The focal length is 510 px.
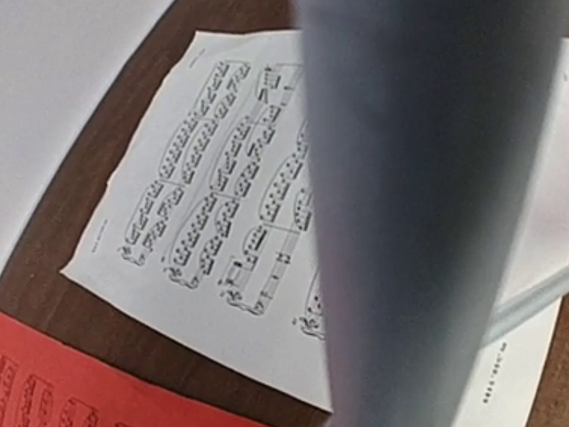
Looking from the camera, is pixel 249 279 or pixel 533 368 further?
pixel 249 279

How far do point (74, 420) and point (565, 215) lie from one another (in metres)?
0.289

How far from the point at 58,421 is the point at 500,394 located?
0.254m

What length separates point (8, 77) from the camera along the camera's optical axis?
37.0cm

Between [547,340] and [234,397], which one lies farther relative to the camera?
[234,397]

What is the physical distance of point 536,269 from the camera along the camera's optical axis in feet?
0.632

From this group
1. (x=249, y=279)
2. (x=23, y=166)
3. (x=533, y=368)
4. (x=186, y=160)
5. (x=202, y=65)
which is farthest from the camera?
(x=23, y=166)

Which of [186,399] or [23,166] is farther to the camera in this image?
[23,166]

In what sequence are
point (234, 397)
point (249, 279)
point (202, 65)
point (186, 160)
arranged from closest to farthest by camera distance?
point (234, 397), point (249, 279), point (186, 160), point (202, 65)

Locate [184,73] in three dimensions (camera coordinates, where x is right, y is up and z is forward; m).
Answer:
(-0.077, 0.103, 0.368)

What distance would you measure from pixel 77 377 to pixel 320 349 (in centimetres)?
16.3

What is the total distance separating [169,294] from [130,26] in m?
0.282

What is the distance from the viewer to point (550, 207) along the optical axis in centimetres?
20.1

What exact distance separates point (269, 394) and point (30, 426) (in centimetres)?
18.2

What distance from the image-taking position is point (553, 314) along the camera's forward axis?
182 mm

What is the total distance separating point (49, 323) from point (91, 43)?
243 mm

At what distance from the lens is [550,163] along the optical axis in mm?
208

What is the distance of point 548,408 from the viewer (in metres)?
0.168

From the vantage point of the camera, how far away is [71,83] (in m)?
0.415

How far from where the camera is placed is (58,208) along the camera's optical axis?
375 millimetres

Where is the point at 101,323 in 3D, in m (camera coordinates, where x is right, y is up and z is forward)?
(-0.114, -0.068, 0.298)

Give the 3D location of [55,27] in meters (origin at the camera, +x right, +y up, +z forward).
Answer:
(-0.201, 0.152, 0.387)

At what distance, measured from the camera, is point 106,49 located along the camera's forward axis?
1.411 feet
